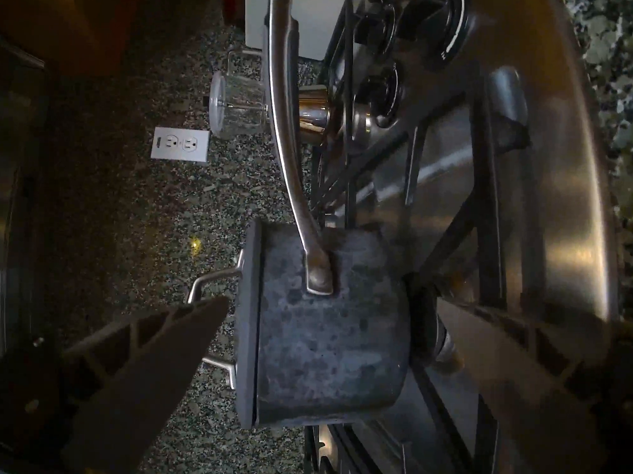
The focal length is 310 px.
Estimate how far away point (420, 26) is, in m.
0.210
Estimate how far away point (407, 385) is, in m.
0.207
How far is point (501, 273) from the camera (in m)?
0.130
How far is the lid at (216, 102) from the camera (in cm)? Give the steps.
Actual size ~ 9.5 cm
Edges: (215, 135), (218, 71)
Apparent size = sqrt((218 - 215)**2 + (135 - 71)**2) = 64 px
Depth = focal length * actual size / apparent size = 310 * 9.5 / 64 = 46.0 cm
